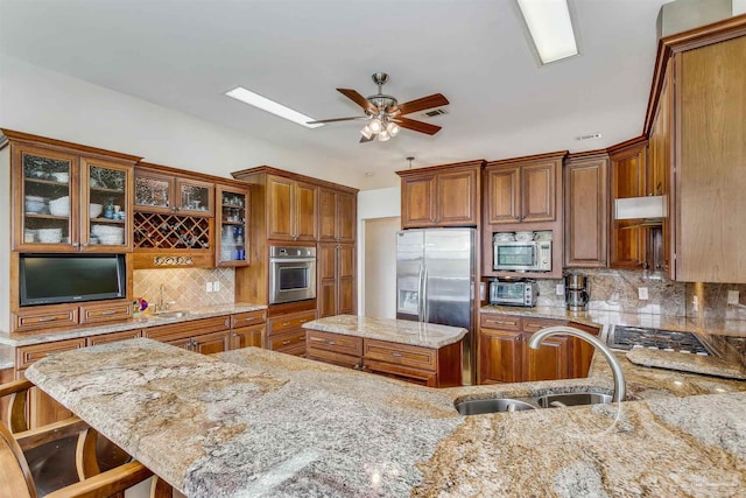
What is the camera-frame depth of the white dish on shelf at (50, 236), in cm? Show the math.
Edge pixels: (37, 235), (62, 235)
Physical size parallel to the image plane ≈ 18.3 cm
Size in the image = 62 − 37 = 25 px
Focal length ≈ 360 px
Depth = focal length × physical size / size in the image = 360 × 18.3 / 25 = 263.5 cm
